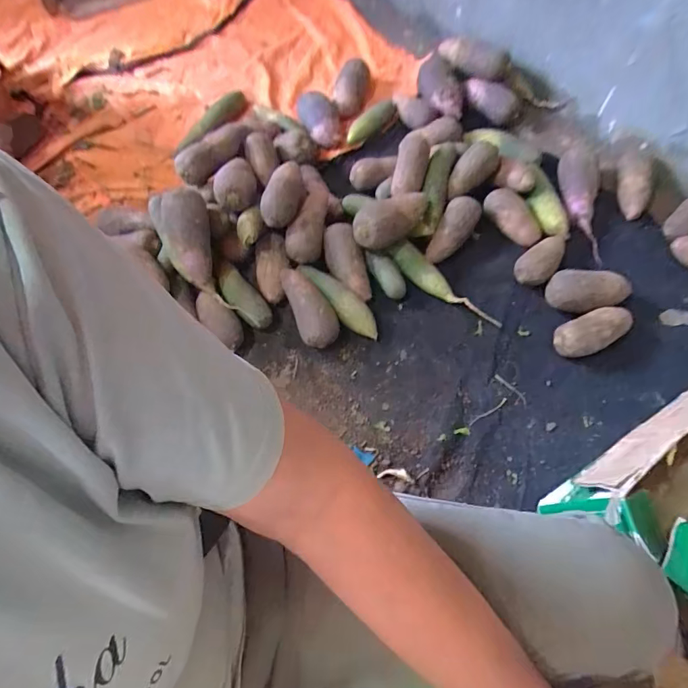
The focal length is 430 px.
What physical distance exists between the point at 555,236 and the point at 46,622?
90.5cm

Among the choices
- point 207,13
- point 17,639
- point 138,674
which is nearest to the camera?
point 17,639

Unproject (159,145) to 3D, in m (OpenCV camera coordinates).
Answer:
(-0.423, -0.455, 0.984)

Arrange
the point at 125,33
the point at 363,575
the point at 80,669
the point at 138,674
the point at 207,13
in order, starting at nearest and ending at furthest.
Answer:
the point at 80,669 → the point at 138,674 → the point at 363,575 → the point at 207,13 → the point at 125,33

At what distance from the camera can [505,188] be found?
0.870 m

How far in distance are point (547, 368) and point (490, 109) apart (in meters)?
0.627

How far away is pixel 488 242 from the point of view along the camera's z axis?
0.879m

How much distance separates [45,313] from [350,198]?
2.666 feet

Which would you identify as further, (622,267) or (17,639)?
(622,267)

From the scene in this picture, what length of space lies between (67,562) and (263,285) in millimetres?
696

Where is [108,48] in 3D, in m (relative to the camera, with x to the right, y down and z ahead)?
(-0.541, -0.678, 0.985)

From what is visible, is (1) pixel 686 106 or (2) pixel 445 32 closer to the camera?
(1) pixel 686 106

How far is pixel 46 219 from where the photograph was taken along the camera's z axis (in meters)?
0.148

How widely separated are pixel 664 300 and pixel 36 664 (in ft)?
3.327

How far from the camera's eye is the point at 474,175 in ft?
2.885

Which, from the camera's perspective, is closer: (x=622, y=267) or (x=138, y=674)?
(x=138, y=674)

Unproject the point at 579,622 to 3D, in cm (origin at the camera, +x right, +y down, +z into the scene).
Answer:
(15.9, 18.8, 28.9)

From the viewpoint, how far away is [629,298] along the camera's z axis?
0.807 metres

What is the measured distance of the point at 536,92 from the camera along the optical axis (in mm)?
964

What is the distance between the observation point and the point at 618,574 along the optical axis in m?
0.294

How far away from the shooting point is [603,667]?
30.0 cm

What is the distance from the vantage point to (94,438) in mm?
164

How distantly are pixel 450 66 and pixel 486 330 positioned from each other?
643 mm
